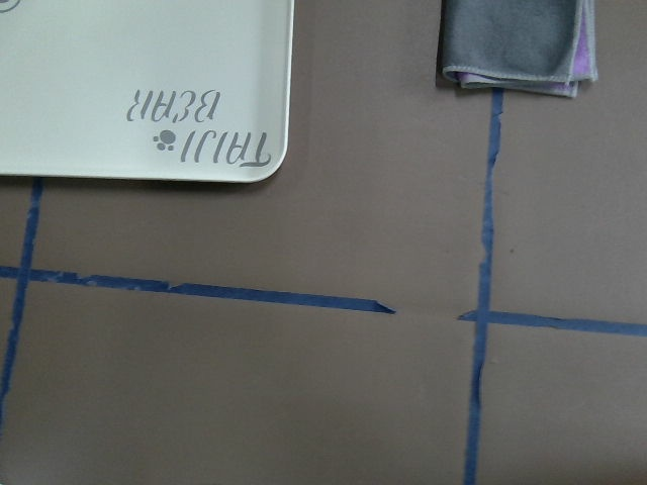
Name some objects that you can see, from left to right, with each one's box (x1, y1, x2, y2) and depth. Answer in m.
white plastic tray: [0, 0, 294, 182], 0.422 m
blue tape strip: [0, 178, 43, 435], 0.404 m
blue tape strip: [0, 267, 395, 314], 0.403 m
gray folded cloth: [442, 0, 597, 97], 0.410 m
blue tape strip: [459, 311, 647, 337], 0.395 m
blue tape strip: [464, 88, 503, 485], 0.404 m

